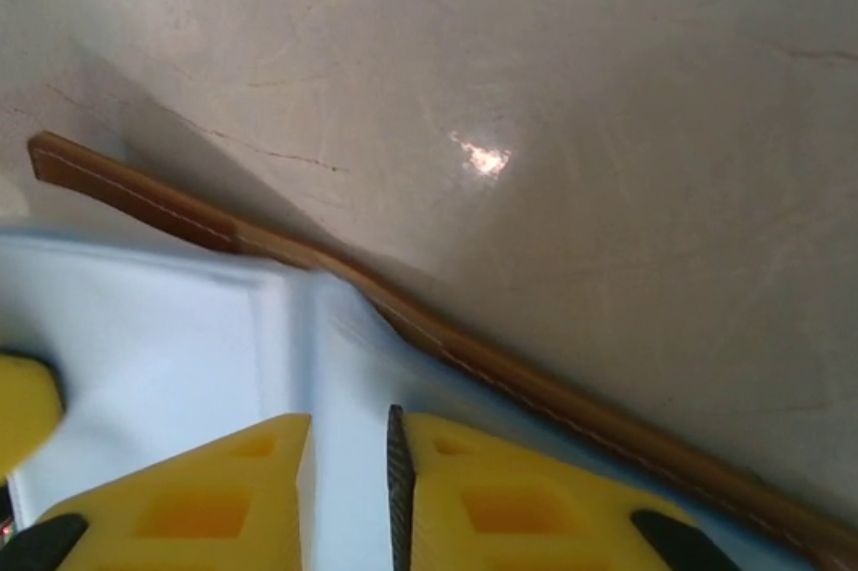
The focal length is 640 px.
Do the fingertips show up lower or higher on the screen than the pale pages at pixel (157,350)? Lower
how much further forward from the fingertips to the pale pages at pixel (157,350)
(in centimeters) 2.0
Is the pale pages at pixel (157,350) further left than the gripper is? Yep
